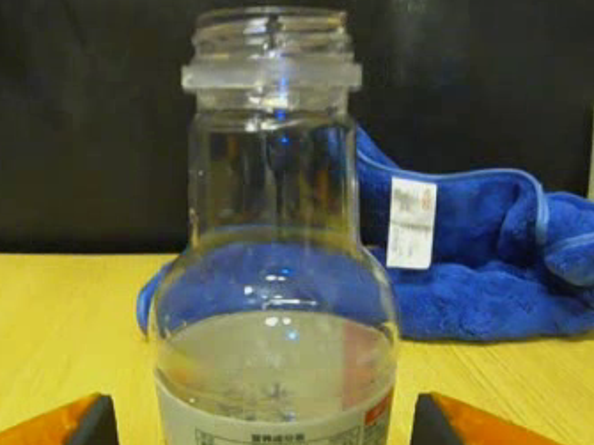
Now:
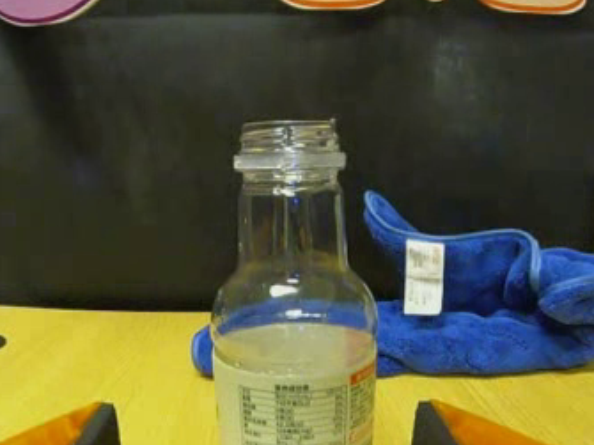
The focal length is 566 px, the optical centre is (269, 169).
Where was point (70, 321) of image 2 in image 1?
[1, 270]
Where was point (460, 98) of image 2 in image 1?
[448, 18]
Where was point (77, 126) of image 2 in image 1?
[6, 46]
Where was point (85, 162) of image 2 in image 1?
[16, 87]
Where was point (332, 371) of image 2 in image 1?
[332, 414]
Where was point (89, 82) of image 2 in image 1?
out of view
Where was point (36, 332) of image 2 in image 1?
out of view
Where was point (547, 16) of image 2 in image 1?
out of view
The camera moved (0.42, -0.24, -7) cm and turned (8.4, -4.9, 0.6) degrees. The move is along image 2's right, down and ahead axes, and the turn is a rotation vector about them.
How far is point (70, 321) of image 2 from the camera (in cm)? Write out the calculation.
Match in image 1: (1, 270)
Lens distortion: too large to triangulate
Depth by eye ≈ 51.8 cm
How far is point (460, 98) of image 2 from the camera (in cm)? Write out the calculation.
Match in image 1: (448, 18)
Lens distortion: too large to triangulate
Depth by eye ≈ 52.2 cm
